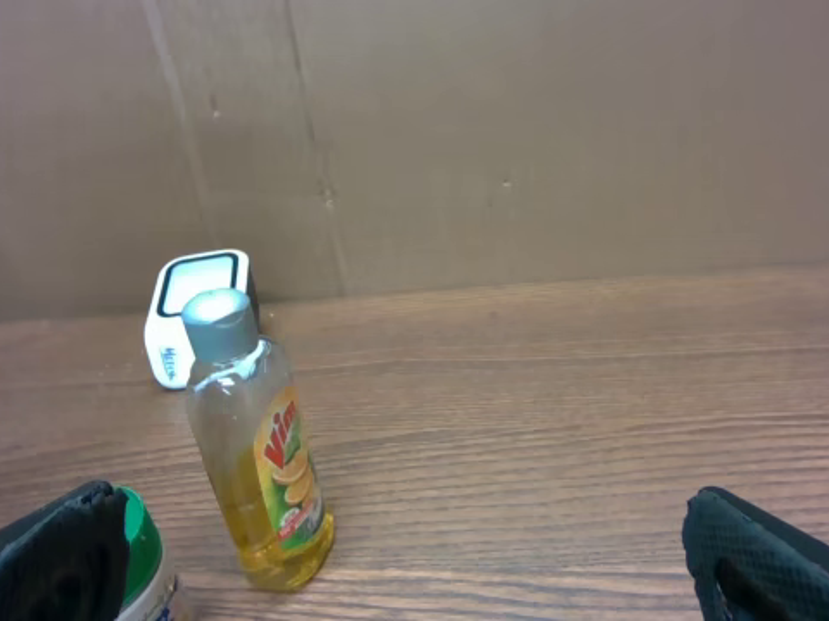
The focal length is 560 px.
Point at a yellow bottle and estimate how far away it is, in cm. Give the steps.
Position in the image: (244, 414)
Edge pixels: (201, 455), (300, 426)
Apparent size = √((300 - 201)² + (455 - 426)²) = 103 px
Physical size ≈ 5.0 cm
Distance = focal length · physical size / apparent size = 560 · 5.0 / 103 = 27.2 cm
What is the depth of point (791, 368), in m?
0.423
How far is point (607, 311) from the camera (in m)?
0.543
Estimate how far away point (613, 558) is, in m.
0.295
